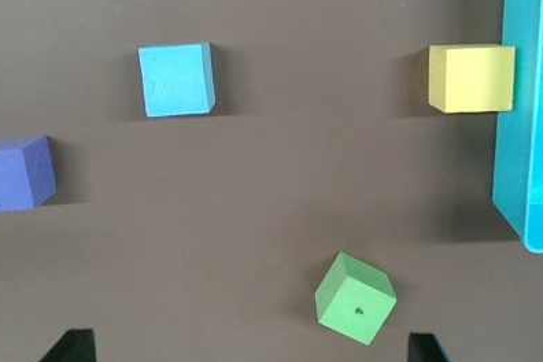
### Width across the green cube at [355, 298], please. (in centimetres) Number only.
8.2

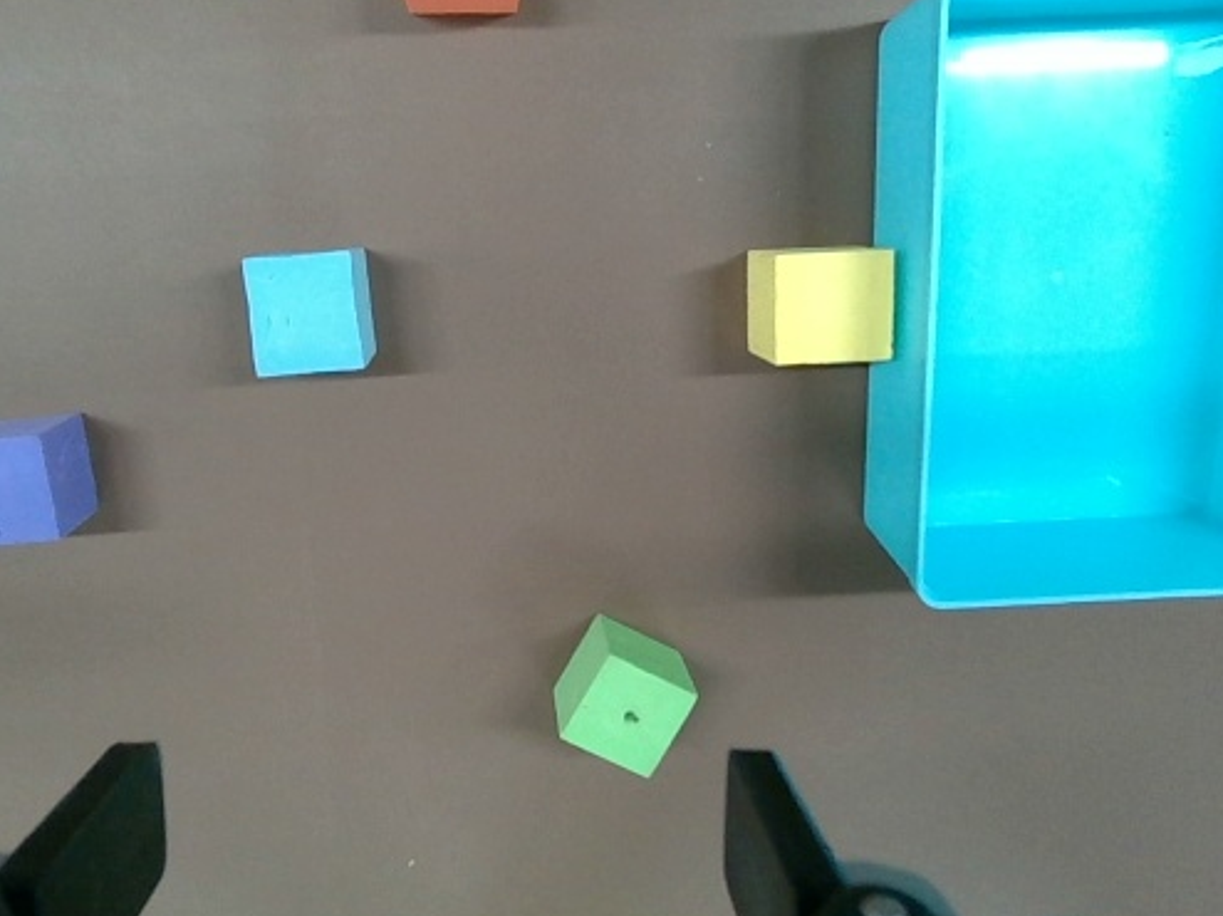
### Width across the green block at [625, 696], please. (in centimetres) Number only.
7.9

